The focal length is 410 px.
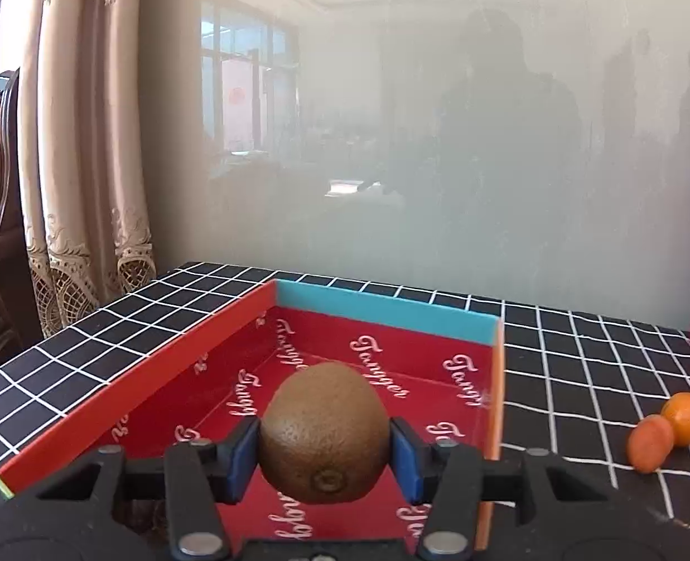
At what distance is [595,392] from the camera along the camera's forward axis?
0.899ft

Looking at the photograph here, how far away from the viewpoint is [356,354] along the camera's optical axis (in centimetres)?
30.3

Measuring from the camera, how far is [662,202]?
381mm

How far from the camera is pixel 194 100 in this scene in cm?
55.1

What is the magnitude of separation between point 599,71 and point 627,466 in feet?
1.359

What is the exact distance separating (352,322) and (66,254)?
0.461 meters

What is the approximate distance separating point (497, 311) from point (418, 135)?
0.223m

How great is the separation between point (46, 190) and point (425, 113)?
52.1 centimetres

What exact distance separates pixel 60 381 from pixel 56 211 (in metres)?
0.340

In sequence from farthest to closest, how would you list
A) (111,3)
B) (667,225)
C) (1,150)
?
(1,150) → (111,3) → (667,225)

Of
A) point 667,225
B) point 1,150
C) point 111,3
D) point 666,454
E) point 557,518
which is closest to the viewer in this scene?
point 557,518

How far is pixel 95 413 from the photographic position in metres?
0.156

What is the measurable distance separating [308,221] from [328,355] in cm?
27.3

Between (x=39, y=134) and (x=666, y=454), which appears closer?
(x=666, y=454)

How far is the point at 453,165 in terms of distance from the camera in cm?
46.6

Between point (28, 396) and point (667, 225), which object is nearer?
point (28, 396)

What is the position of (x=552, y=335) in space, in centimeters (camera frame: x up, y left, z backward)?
(-4.9, -20.3, -36.7)

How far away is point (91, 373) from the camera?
0.281 metres

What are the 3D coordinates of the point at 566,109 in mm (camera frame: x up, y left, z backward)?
(201, -253, -399)

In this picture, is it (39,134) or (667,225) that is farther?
(39,134)

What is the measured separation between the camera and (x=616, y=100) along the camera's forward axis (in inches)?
14.62

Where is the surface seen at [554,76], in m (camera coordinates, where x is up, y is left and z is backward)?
(0.239, -0.240, -0.392)

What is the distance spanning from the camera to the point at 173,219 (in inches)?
24.53
